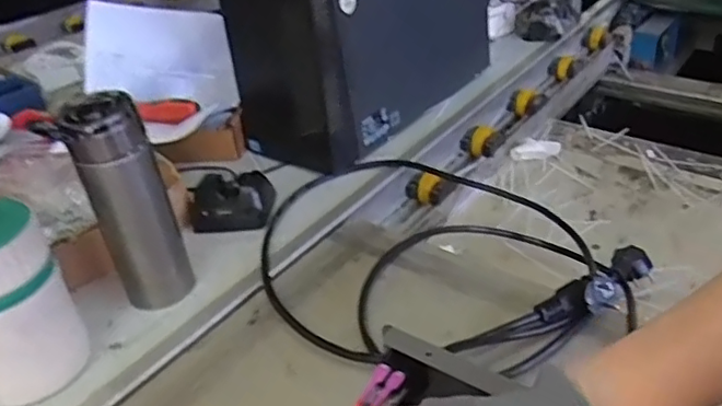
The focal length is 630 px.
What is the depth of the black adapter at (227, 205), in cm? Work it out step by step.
Opposite edges: (190, 204), (275, 204)
Physical size: about 10.1 cm
Size in the image = 275 - 190 = 85 px
Depth = focal length * physical size / size in the image = 630 * 10.1 / 85 = 74.9 cm
